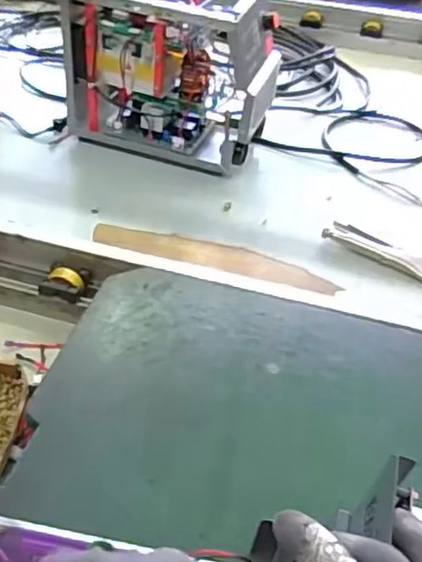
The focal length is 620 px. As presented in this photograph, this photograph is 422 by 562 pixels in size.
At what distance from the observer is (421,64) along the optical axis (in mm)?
1594

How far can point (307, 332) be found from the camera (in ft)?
2.352

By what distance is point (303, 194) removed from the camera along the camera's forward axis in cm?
93.1

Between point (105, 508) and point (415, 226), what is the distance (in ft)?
1.930

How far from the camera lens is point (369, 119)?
115.0 cm

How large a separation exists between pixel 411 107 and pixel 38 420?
3.747 feet

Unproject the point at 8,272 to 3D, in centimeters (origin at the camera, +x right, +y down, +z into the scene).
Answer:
(-27.4, -1.2, 82.8)

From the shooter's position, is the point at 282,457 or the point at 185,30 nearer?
the point at 282,457

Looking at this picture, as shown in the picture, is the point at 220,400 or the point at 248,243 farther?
the point at 248,243

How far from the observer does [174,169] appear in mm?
958

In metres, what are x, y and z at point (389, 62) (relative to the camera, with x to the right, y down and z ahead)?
(0.438, -0.536, 1.607)

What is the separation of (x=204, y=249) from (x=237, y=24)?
0.940 ft

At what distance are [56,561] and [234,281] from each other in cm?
53.5

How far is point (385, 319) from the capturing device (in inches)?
29.74

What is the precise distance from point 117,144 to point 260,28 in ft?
0.907

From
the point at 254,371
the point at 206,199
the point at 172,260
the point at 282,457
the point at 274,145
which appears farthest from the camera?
the point at 274,145

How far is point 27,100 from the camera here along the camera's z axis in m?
1.100

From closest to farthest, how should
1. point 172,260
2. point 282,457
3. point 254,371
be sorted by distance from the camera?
point 282,457
point 254,371
point 172,260

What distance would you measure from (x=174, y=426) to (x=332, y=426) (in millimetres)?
156

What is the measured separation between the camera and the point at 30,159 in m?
0.960

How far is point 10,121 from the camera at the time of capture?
1.034m

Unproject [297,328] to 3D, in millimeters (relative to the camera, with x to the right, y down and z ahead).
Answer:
(98, 55, 722)
